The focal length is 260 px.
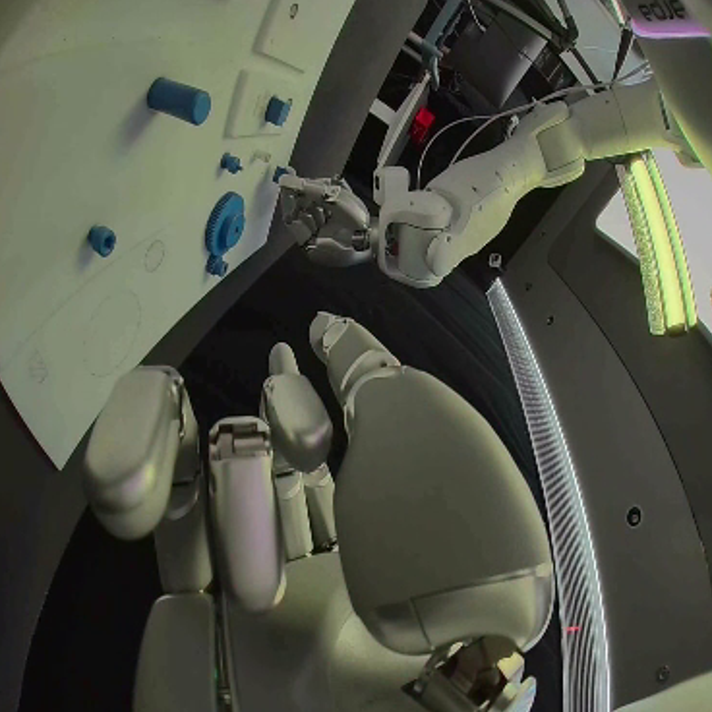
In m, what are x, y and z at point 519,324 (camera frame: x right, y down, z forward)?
(1.443, -0.261, 2.064)

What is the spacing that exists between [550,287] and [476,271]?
36.47 inches

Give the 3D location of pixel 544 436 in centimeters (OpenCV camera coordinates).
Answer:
(120.8, 37.6, 137.8)

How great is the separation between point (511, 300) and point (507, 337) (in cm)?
38.8

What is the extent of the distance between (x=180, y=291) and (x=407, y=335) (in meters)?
1.13

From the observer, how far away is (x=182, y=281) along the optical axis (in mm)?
237

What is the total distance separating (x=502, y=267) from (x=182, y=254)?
3.09 metres

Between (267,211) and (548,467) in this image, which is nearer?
(267,211)

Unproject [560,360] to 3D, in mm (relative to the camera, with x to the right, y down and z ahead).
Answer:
(1428, -15, 1511)

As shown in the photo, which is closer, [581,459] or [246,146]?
[246,146]

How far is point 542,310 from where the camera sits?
6.113ft

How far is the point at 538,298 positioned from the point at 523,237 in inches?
35.24

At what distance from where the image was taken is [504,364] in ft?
6.12

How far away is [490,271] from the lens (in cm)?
268.1

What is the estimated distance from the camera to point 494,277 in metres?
2.70

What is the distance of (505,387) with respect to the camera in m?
1.65

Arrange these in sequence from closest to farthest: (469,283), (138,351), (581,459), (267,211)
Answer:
(138,351) → (267,211) → (581,459) → (469,283)

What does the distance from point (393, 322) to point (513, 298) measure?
1709 millimetres

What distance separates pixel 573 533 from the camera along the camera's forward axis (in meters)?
0.94

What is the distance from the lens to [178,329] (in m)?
0.27

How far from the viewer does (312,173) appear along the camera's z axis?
47.6cm

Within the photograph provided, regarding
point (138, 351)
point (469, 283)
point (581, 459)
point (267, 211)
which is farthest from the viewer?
point (469, 283)

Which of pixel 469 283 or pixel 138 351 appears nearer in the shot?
pixel 138 351
